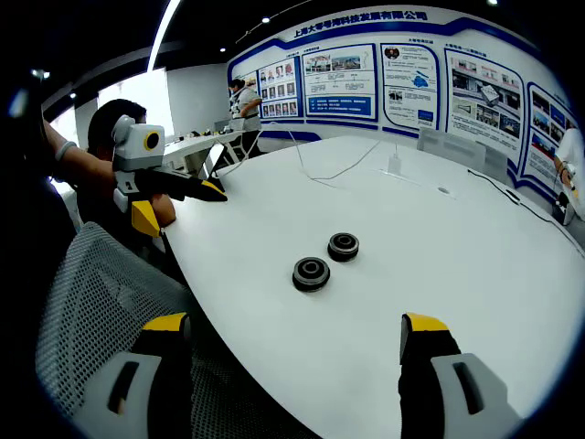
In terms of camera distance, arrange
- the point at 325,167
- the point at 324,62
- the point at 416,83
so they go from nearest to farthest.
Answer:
the point at 325,167 → the point at 416,83 → the point at 324,62

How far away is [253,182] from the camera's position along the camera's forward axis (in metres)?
0.519

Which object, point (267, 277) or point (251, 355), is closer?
point (251, 355)

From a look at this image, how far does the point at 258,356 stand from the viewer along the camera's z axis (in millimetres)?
153

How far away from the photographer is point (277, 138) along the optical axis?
3223mm

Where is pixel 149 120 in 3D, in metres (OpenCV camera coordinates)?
(-3.085, -2.233, 2.727)

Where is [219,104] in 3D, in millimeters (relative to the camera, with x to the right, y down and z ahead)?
(-1728, -2758, 3511)

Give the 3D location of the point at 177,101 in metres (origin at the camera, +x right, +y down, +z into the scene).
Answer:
(-2.524, -2.656, 2.917)

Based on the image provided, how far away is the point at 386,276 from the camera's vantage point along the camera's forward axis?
22.5cm

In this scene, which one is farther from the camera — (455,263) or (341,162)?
(341,162)

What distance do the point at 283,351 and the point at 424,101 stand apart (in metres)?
2.308

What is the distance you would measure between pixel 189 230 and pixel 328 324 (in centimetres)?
30.2

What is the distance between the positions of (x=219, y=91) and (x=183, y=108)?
0.917 m

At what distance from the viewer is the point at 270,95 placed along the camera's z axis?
9.206ft

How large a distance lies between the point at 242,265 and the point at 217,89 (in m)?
4.677

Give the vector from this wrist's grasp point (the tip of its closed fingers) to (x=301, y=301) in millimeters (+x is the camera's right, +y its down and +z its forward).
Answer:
(2, 23, 82)

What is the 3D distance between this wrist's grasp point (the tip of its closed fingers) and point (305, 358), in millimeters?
67

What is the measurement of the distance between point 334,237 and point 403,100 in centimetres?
218.3

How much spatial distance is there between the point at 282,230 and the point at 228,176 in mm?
374

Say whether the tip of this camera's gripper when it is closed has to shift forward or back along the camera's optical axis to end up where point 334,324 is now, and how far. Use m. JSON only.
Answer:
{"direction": "forward", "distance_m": 0.054}

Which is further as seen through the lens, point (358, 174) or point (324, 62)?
point (324, 62)

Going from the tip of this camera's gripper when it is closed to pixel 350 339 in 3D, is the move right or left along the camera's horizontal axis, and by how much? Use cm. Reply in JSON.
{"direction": "right", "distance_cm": 5.0}

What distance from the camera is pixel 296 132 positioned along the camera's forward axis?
2870 mm

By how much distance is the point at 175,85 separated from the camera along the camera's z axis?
2678 millimetres

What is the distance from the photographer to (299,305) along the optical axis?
203mm

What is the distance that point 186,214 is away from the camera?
0.395m

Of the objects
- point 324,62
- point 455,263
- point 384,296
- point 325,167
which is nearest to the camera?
point 384,296
